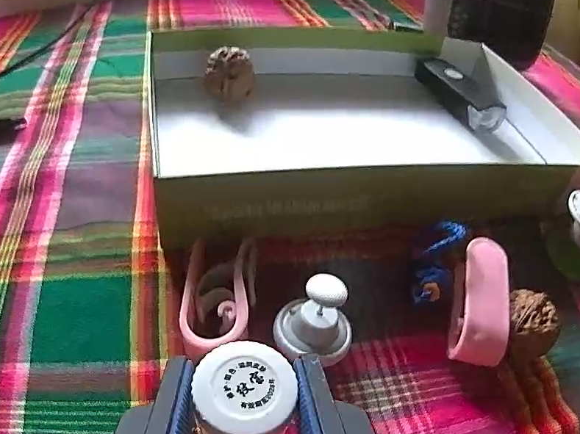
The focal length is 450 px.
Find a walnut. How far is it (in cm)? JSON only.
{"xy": [229, 71], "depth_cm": 23.2}
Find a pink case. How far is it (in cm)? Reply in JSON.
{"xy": [481, 300], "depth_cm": 14.1}
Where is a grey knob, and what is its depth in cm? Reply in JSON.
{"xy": [312, 323], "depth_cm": 13.7}
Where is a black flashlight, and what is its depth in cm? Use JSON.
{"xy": [461, 93], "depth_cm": 24.3}
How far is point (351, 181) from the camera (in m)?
0.163
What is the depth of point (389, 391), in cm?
14.1
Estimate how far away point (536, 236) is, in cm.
19.2
